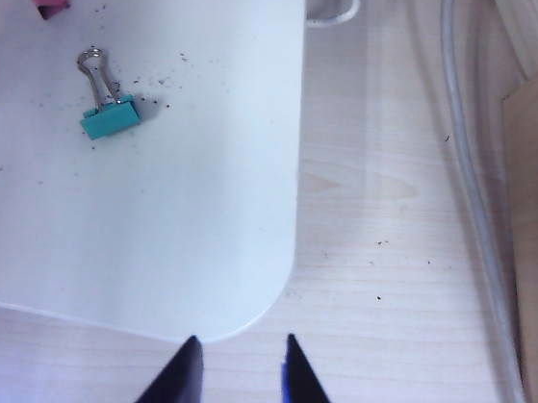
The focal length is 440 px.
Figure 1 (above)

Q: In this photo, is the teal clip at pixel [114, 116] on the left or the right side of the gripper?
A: left
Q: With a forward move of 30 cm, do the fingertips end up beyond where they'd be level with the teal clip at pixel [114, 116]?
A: Yes
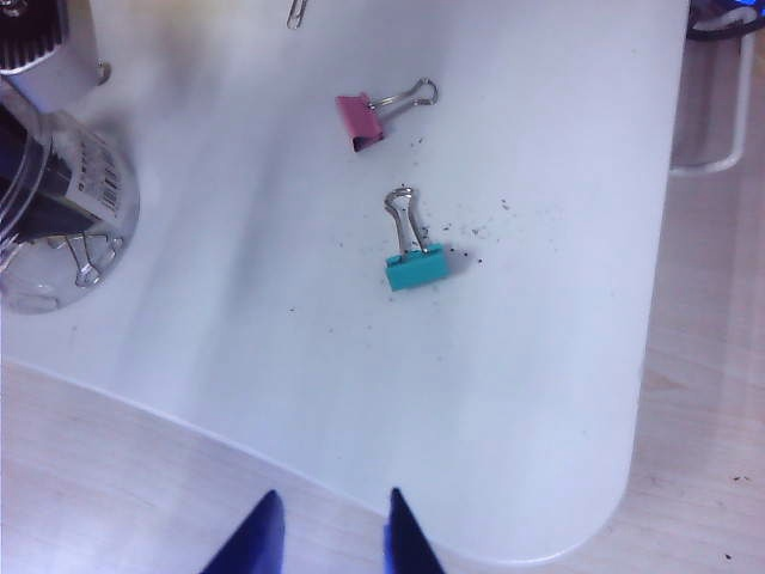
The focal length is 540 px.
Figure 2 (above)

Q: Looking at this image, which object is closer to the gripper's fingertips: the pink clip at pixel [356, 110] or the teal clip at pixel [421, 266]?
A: teal clip
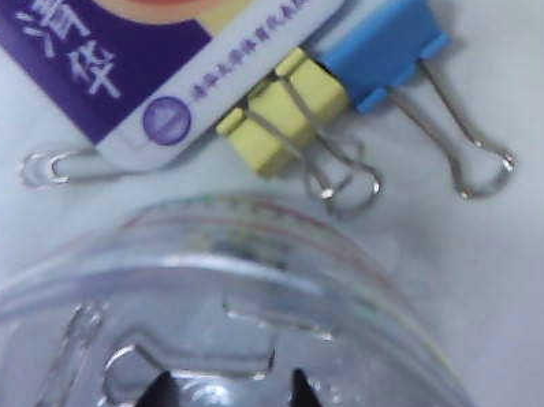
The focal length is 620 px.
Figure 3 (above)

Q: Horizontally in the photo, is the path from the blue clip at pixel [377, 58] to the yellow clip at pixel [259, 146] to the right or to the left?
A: left
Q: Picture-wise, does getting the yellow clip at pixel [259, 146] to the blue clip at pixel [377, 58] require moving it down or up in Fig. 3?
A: up
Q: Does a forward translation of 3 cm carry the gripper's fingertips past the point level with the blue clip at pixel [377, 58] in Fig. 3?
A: No
